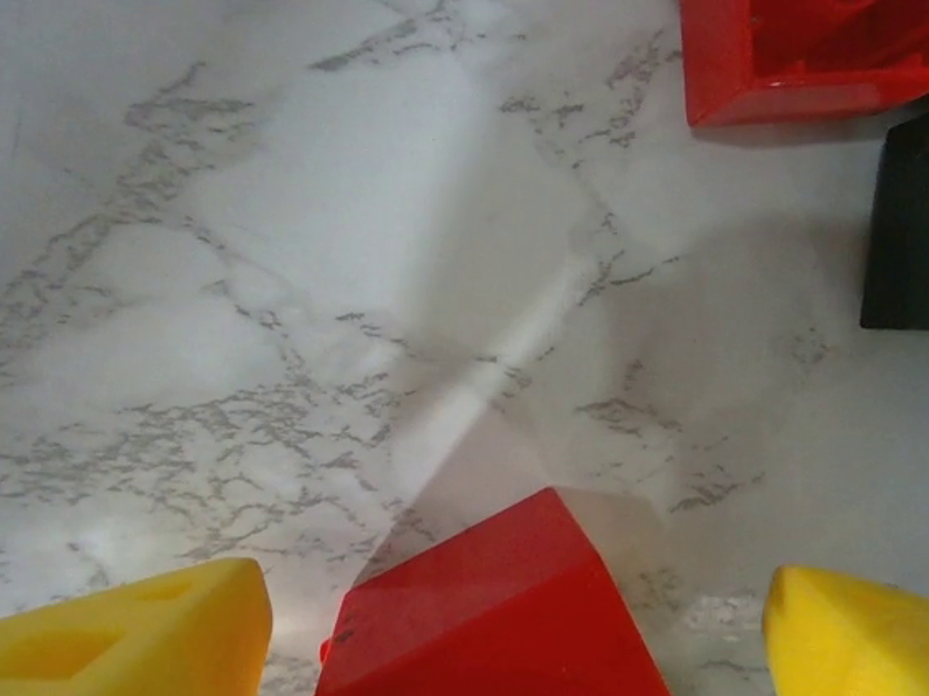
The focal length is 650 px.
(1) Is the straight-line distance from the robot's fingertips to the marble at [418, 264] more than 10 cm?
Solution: No
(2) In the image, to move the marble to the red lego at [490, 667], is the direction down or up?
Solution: Down
